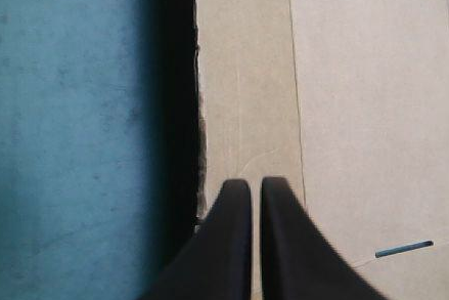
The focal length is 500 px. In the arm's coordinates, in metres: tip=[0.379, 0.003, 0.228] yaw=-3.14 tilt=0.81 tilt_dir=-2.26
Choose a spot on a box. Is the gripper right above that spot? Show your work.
Box: pixel (369, 67)
Where the gripper would land: (74, 214)
Offset right in the picture ≈ 0.211 m
Offset up in the picture ≈ 0.101 m
Picture right, in the arm's axes = (cos(yaw), sin(yaw)) = (cos(-3.14), sin(-3.14)) = (-1.000, -0.002)
Picture up, in the arm's axes = (-sin(yaw), cos(yaw)) = (0.002, -1.000)
Move = offset right × picture right + offset up × picture up = 0.211 × (-1.000, -0.002) + 0.101 × (0.002, -1.000) = (-0.211, -0.101) m
New position = tip + move = (0.379, 0.003) + (-0.211, -0.101) = (0.168, -0.098) m
Distance to move = √((-0.211)² + (-0.101)²) = 0.234 m
Lined up (within 0.02 m)? 0.234 ≥ 0.02, so no
